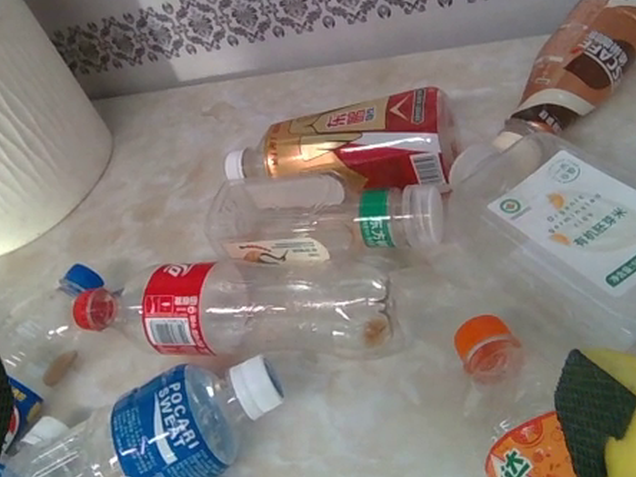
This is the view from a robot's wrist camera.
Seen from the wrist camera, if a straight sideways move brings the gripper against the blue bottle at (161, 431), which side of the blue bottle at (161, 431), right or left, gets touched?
right
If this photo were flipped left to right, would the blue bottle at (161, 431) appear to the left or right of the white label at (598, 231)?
right
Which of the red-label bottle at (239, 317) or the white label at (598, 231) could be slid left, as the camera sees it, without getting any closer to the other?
the red-label bottle
